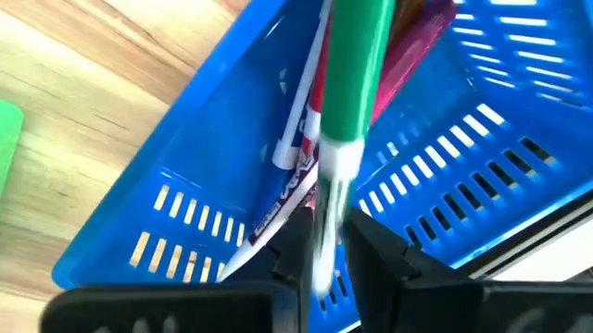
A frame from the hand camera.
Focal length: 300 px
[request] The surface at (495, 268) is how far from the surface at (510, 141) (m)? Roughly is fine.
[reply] 0.12 meters
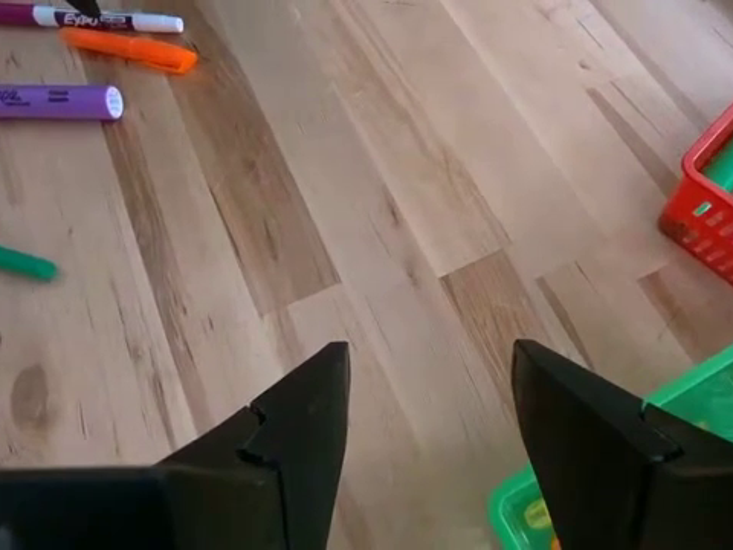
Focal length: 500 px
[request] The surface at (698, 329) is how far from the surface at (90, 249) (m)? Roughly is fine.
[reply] 0.31 meters
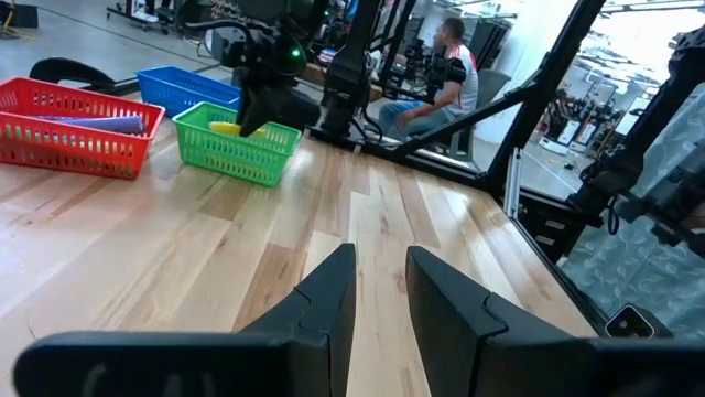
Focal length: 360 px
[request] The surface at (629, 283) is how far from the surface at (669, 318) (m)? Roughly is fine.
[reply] 0.25 meters
